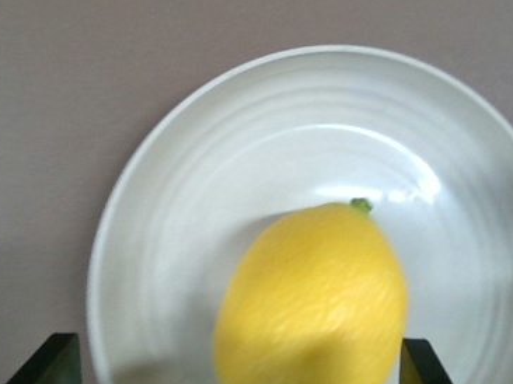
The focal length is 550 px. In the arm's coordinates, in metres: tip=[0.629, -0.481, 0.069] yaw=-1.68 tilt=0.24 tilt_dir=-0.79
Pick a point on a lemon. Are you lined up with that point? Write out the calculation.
Lemon: pixel (309, 328)
Spot straight below the gripper: (238, 357)
Offset right in the picture ≈ 0.022 m
Offset up in the picture ≈ 0.009 m
Picture right, in the arm's axes = (cos(yaw), sin(yaw)) = (cos(-1.68), sin(-1.68)) = (-0.109, -0.994)
Picture up, in the arm's axes = (-sin(yaw), cos(yaw)) = (0.994, -0.109)
Move = offset right · picture right + offset up · picture up = 0.022 · (-0.109, -0.994) + 0.009 · (0.994, -0.109) = (0.007, -0.023) m
New position = tip + move = (0.629, -0.481) + (0.007, -0.023) = (0.636, -0.504) m
Distance to move = √(0.007² + (-0.023)²) = 0.024 m
Lined up (within 0.02 m)? 0.024 ≥ 0.02, so no
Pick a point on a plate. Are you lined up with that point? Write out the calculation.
Plate: pixel (303, 128)
Spot straight below the gripper: (238, 357)
Offset right in the picture ≈ 0.033 m
Offset up in the picture ≈ 0.082 m
Picture right, in the arm's axes = (cos(yaw), sin(yaw)) = (cos(-1.68), sin(-1.68)) = (-0.109, -0.994)
Picture up, in the arm's axes = (-sin(yaw), cos(yaw)) = (0.994, -0.109)
Move = offset right · picture right + offset up · picture up = 0.033 · (-0.109, -0.994) + 0.082 · (0.994, -0.109) = (0.078, -0.042) m
New position = tip + move = (0.629, -0.481) + (0.078, -0.042) = (0.707, -0.523) m
Distance to move = √(0.078² + (-0.042)²) = 0.089 m
Lined up (within 0.02 m)? 0.089 ≥ 0.02, so no
